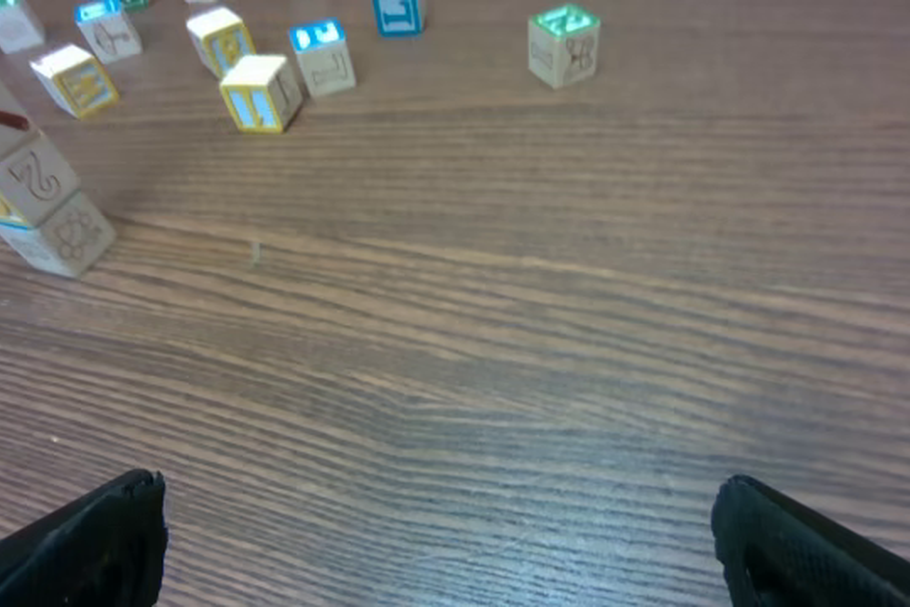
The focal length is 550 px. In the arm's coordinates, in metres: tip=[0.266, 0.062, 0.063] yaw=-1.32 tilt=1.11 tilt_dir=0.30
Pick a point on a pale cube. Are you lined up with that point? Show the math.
Pale cube: at (63, 245)
Spot straight below the gripper: (477, 591)
Gap right in the image ≈ -0.182 m
Gap up in the image ≈ 0.137 m
Image right, in the arm's axes = (cos(yaw), sin(yaw)) = (cos(-1.32), sin(-1.32)) = (0.248, -0.969)
Image up, in the arm's axes = (-sin(yaw), cos(yaw)) = (0.969, 0.248)
Move = gap right · image right + gap up · image up = -0.182 · (0.248, -0.969) + 0.137 · (0.969, 0.248) = (0.088, 0.210) m
Goal = tip + move = (0.266, 0.062) + (0.088, 0.210) = (0.354, 0.272) m
Distance to move = √(0.088² + 0.210²) = 0.228 m
Lined up (within 0.02 m)? 0.228 ≥ 0.02, so no
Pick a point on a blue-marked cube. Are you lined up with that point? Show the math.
Blue-marked cube: at (408, 26)
Spot straight below the gripper: (477, 591)
Gap right in the image ≈ -0.040 m
Gap up in the image ≈ 0.340 m
Image right, in the arm's axes = (cos(yaw), sin(yaw)) = (cos(-1.32), sin(-1.32)) = (0.248, -0.969)
Image up, in the arm's axes = (-sin(yaw), cos(yaw)) = (0.969, 0.248)
Move = gap right · image right + gap up · image up = -0.040 · (0.248, -0.969) + 0.340 · (0.969, 0.248) = (0.320, 0.123) m
Goal = tip + move = (0.266, 0.062) + (0.320, 0.123) = (0.586, 0.185) m
Distance to move = √(0.320² + 0.123²) = 0.343 m
Lined up (within 0.02 m)? 0.343 ≥ 0.02, so no
